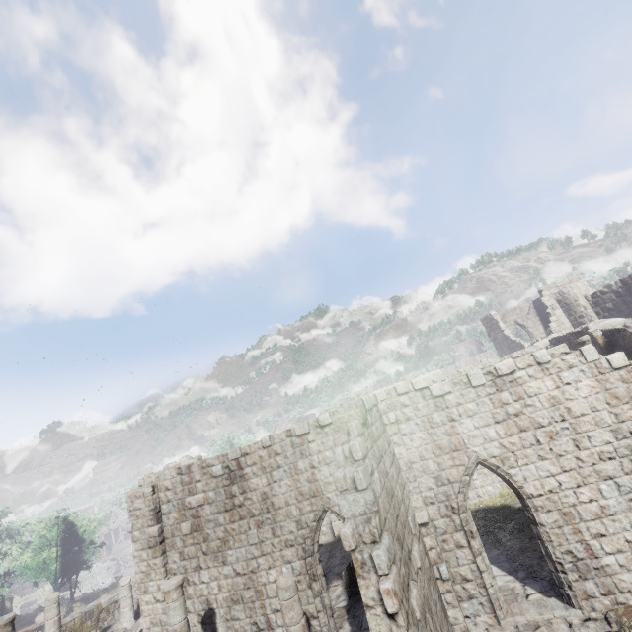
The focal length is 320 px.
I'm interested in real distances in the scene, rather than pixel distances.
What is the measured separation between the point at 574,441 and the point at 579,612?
425 cm

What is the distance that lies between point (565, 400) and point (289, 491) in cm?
927

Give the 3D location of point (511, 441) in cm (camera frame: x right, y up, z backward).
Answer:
(582, -375, -942)

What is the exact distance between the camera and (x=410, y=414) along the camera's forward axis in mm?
10508

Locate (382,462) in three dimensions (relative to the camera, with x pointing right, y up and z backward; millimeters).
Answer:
(1712, -3767, -8117)

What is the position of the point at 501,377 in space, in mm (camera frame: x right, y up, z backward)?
(5791, -1930, -9883)

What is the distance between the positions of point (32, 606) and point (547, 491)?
86.9 meters

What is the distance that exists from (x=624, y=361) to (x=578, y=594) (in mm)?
6357

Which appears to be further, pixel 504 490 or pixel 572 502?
pixel 504 490

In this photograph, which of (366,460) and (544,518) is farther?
(544,518)

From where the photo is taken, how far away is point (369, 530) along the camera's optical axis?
5.83 meters

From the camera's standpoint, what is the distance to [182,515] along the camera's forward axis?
1232cm

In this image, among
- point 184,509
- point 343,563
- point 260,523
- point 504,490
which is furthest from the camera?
point 504,490

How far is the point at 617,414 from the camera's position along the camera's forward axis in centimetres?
877

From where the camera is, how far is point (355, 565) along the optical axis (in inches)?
225

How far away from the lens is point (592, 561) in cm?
840

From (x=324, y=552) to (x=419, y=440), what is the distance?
12.1 metres

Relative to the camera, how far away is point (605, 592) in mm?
8195

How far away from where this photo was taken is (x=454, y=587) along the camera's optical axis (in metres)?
9.13

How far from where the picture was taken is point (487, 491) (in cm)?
1733

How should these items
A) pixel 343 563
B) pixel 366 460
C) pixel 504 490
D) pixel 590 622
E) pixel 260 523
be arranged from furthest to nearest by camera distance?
1. pixel 504 490
2. pixel 343 563
3. pixel 260 523
4. pixel 590 622
5. pixel 366 460

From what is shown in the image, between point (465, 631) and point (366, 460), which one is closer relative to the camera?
point (366, 460)

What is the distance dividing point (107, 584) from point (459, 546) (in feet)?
212
